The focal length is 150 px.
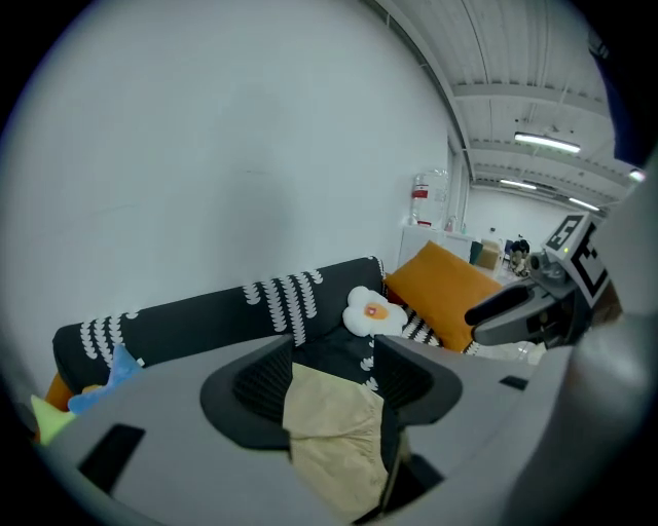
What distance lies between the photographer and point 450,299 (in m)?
0.583

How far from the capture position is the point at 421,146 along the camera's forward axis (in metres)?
1.099

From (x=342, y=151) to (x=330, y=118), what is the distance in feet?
0.514

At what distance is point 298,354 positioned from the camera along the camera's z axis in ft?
1.777

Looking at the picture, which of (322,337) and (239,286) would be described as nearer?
(239,286)

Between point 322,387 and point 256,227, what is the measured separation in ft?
1.851

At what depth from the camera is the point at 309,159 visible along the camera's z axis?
53.3 cm

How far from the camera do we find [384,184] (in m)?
0.870

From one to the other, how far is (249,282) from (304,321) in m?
0.258

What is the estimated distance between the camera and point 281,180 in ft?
1.608

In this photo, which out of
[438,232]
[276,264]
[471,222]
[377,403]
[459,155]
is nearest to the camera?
[377,403]

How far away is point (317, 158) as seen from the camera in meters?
0.552

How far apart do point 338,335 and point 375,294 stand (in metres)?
0.298

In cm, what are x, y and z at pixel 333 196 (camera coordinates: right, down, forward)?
(0.8, -29.3, 65.5)

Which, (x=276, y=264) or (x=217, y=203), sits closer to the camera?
(x=217, y=203)

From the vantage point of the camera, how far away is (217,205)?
15.14 inches

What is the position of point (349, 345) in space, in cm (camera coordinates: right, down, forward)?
(7.1, 34.0, 58.9)

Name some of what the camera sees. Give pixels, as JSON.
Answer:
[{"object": "shorts", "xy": [334, 443]}]
